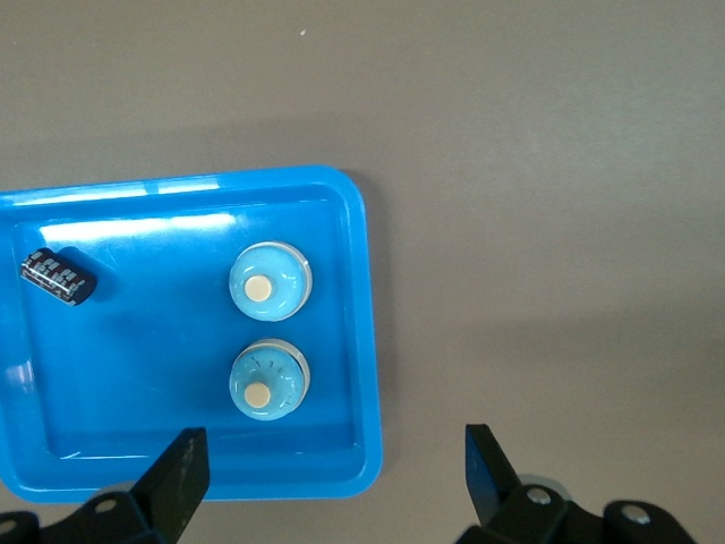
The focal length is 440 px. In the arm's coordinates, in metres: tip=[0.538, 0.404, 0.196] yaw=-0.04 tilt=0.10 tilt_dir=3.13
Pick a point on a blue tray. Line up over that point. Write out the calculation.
Blue tray: pixel (104, 376)
Where the gripper would land: (371, 326)
Error right in the picture: about -0.239 m
Error up in the picture: about -0.054 m
Picture right, in the arm's axes = (cos(yaw), sin(yaw)) = (cos(-0.04), sin(-0.04)) = (0.999, -0.040)
Picture up, in the arm's axes = (-sin(yaw), cos(yaw)) = (0.040, 0.999)
Move = error right * picture right + error up * picture up = -0.239 * (0.999, -0.040) + (-0.054) * (0.040, 0.999) = (-0.241, -0.044) m
Target = tip + move = (0.538, 0.404) + (-0.241, -0.044) = (0.297, 0.360) m
Length of the move = sqrt((-0.241)^2 + (-0.044)^2) = 0.245 m
Lined up to begin with (within 0.02 m)? 0.245 >= 0.02, so no
